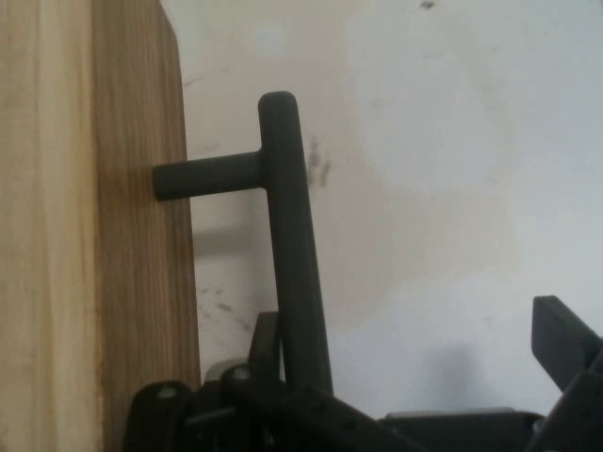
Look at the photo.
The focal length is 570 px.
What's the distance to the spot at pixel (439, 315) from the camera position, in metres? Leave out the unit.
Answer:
0.253
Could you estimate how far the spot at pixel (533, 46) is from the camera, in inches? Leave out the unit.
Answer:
11.3
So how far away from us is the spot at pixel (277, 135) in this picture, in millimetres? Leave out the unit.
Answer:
201
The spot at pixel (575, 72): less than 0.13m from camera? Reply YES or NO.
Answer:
NO
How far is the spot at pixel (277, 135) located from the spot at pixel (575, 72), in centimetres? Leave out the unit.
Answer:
16.9
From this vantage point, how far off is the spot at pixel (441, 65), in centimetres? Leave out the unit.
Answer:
28.7
